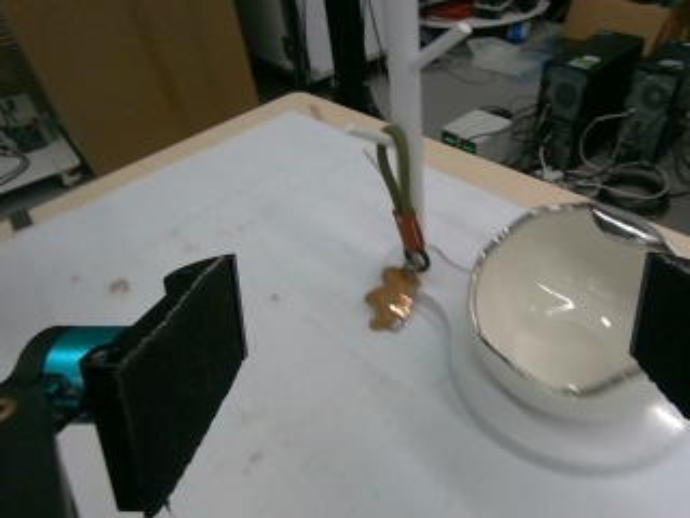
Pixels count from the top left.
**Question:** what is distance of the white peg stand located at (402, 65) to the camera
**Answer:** Approximately 28.5 cm.

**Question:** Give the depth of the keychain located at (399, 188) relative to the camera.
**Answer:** Approximately 34.5 cm.

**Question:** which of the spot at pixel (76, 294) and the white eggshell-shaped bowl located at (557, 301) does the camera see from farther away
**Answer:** The spot at pixel (76, 294).

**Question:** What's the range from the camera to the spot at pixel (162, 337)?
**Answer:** Approximately 7.1 cm.

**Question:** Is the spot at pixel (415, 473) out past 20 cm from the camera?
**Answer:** Yes.

